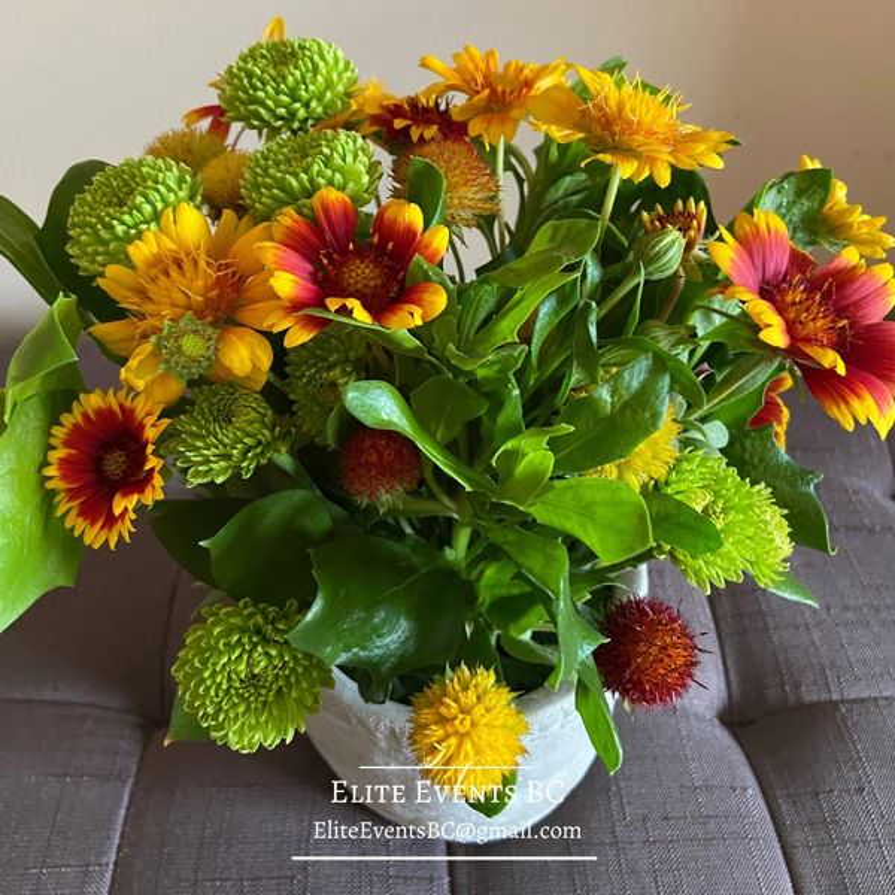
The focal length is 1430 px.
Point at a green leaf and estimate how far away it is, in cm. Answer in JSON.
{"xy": [384, 607], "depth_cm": 51.5}
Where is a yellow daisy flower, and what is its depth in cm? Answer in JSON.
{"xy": [628, 127], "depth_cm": 47.4}
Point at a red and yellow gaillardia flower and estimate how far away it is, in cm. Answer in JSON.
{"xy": [190, 305], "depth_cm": 45.6}
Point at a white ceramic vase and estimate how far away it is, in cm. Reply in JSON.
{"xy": [403, 785], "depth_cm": 59.3}
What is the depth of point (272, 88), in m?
0.504
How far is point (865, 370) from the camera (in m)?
0.469
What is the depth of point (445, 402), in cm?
46.4
